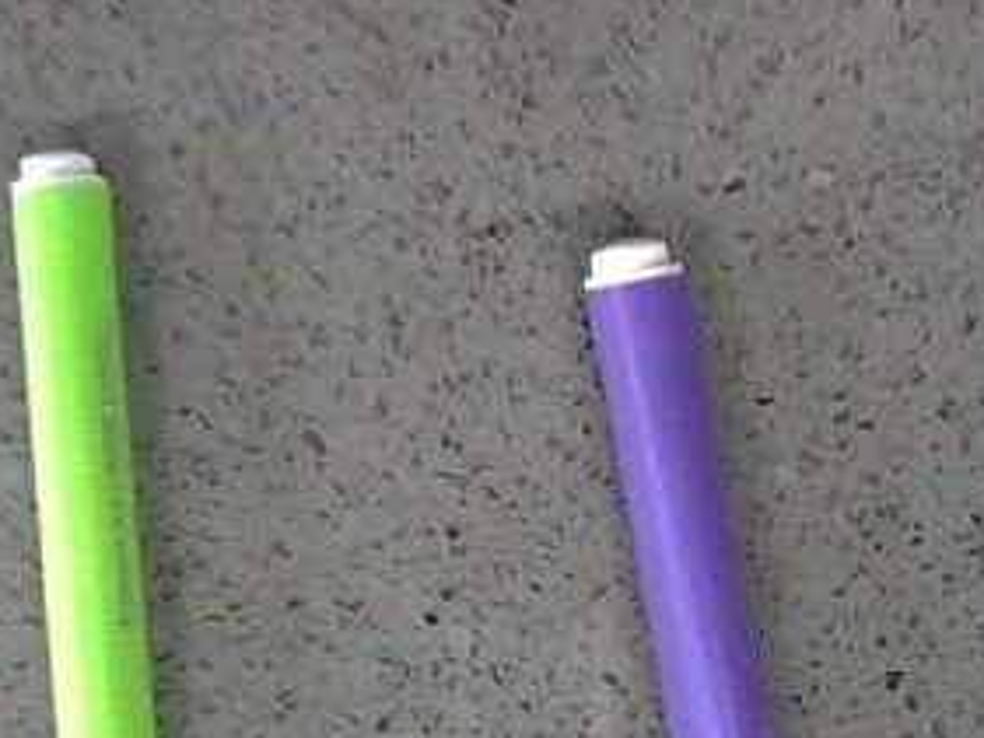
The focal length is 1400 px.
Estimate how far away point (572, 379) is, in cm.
22.0
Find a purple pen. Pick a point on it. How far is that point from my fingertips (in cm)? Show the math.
Where the fingertips would meet: at (475, 468), depth ~ 10.2 cm
Purple pen: at (639, 292), depth ~ 21.0 cm
Ahead = object depth - fingertip depth = 21.0 - 10.2 = 10.8 cm
Right of the fingertips ~ 3.4 cm
Down from the fingertips ~ -0.4 cm
Total distance = sqrt(ahead**2 + right**2 + down**2) = sqrt(10.8**2 + 3.4**2 + (-0.4)**2) = 11.3 cm
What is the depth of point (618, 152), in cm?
22.5
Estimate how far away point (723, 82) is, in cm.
22.4
